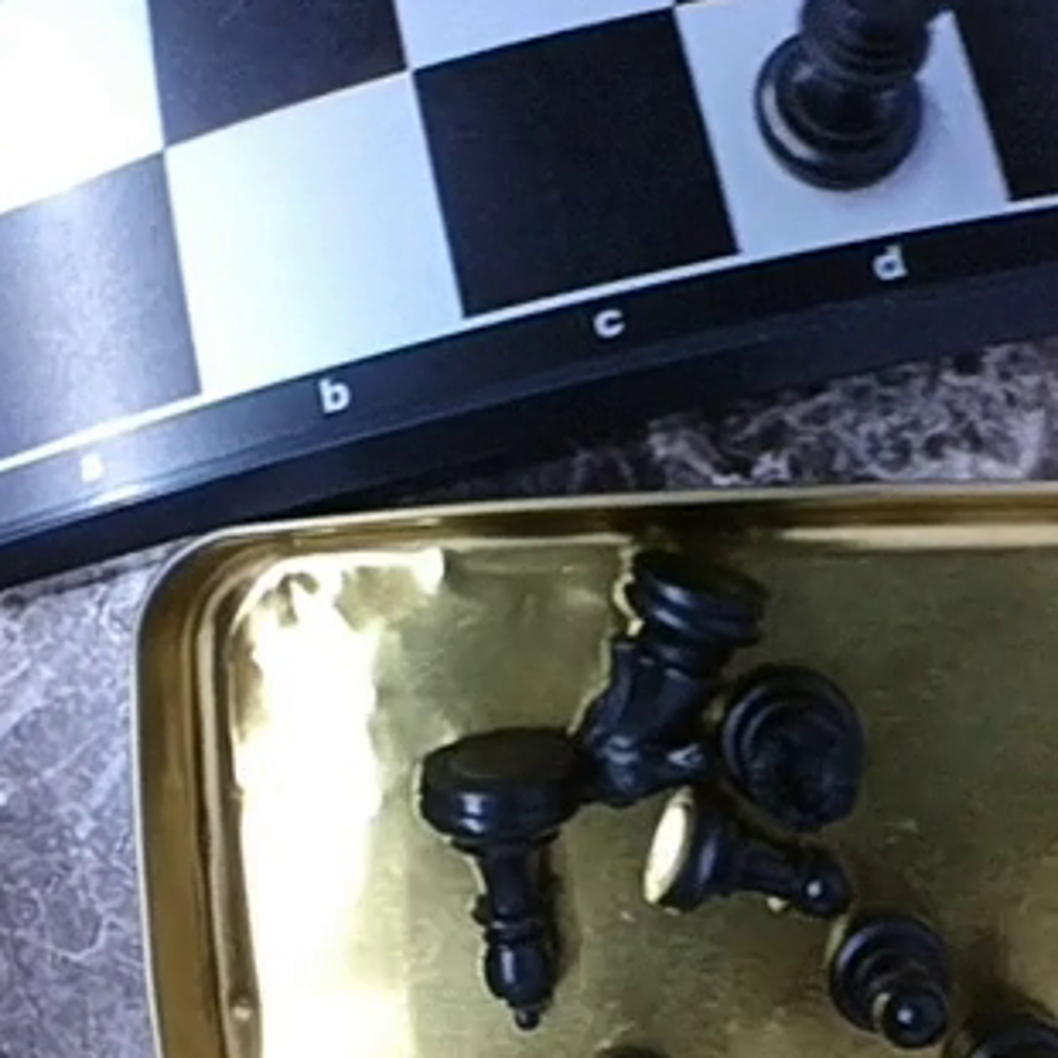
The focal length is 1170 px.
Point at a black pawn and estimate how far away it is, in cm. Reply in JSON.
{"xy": [496, 793], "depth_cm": 12.4}
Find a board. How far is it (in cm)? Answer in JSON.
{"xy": [322, 155], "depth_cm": 12.5}
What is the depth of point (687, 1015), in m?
0.14
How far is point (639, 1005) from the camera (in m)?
0.14
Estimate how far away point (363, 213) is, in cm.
12.5
